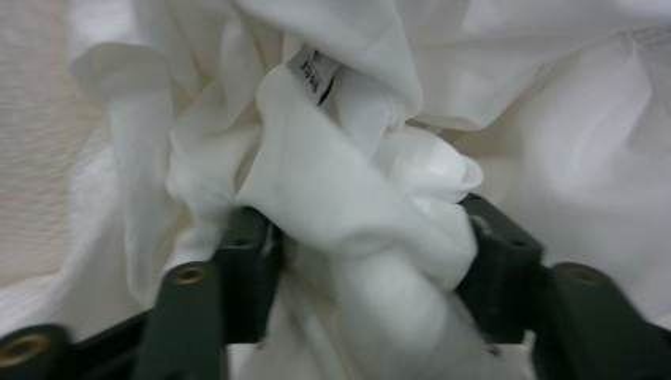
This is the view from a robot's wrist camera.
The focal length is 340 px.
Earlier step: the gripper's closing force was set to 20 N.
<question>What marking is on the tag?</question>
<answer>Dark printed text</answer>
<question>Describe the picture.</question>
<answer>A dark two-fingered gripper is pinching a bunched-up piece of white fabric with a small tag on it.</answer>
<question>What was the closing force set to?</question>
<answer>The closing force was set to 20 N.</answer>
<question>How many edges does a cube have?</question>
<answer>12 edges</answer>
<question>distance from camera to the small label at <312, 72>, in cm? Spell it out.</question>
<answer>eight centimetres</answer>
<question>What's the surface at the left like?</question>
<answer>Off-white and textured</answer>
